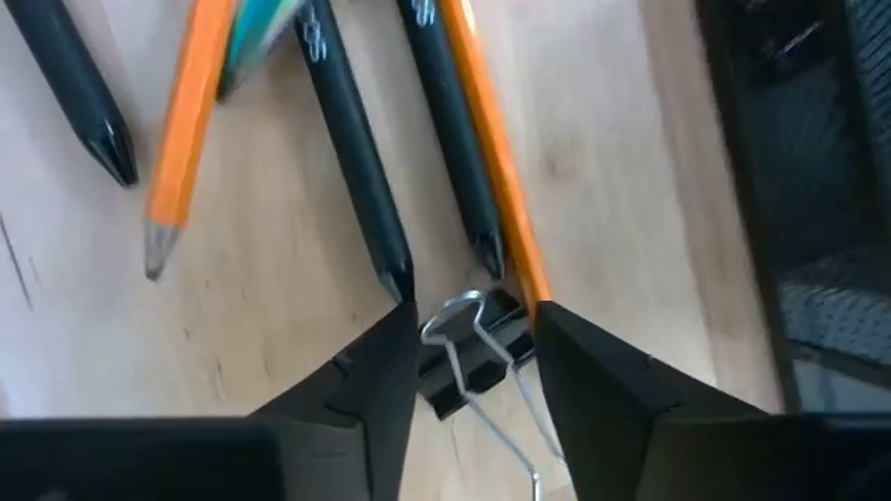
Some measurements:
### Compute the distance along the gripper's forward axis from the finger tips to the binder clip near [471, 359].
About 0.6 centimetres.

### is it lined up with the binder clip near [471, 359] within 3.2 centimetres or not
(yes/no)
Yes.

